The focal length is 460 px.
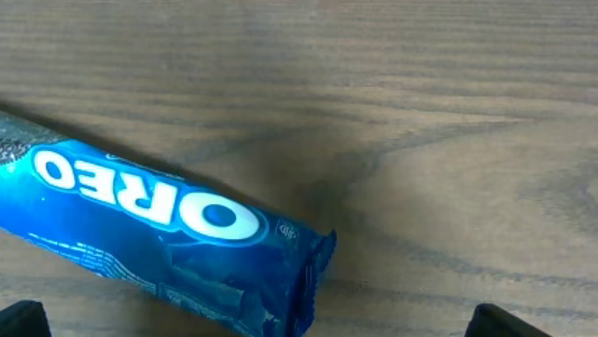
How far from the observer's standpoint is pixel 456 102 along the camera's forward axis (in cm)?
22.8

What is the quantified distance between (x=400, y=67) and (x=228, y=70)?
8.6 cm

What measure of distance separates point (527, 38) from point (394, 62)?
71 millimetres

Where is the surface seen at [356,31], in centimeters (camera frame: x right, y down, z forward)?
(2.9, -7.1, 23.8)

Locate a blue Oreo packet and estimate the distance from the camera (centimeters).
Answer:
(95,217), 15.7 centimeters

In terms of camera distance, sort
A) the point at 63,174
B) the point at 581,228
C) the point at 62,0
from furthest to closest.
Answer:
1. the point at 62,0
2. the point at 581,228
3. the point at 63,174

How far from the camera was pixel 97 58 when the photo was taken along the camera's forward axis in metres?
0.222

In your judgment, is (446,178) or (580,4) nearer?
(446,178)

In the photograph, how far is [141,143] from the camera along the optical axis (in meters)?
0.208

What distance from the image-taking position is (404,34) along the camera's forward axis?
0.240 m

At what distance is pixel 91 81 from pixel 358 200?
0.142 m

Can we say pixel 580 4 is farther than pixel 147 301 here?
Yes

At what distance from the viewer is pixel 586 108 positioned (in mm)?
233

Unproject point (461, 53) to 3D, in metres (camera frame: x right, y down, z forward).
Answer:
(0.081, -0.058, 0.238)

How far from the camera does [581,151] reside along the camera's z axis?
0.225m

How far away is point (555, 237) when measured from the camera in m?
0.210

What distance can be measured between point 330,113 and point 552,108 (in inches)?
4.24

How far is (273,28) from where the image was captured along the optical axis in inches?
9.27
